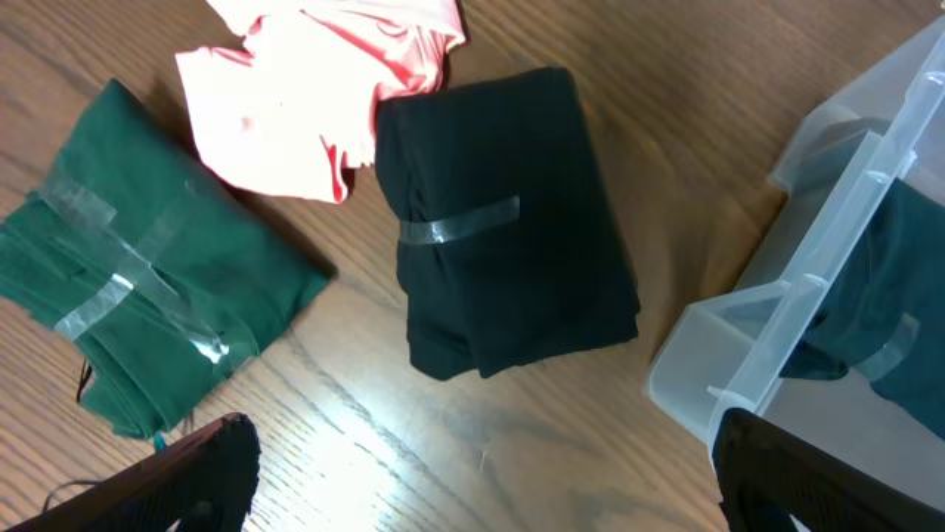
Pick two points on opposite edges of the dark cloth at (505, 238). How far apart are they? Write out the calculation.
Actual size ≈ 16.4 cm
Endpoints: (475, 84), (530, 361)
Size in the image = sqrt((530 - 475)^2 + (361 - 84)^2) = 282 px
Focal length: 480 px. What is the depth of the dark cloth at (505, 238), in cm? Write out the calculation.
Depth = focal length * actual size / size in the image = 480 * 16.4 / 282 = 27.9 cm
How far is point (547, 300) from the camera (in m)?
0.273
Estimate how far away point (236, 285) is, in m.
0.269
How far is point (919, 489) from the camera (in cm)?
31.2
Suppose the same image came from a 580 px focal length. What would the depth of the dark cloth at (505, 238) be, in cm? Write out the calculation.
Depth = focal length * actual size / size in the image = 580 * 16.4 / 282 = 33.7 cm
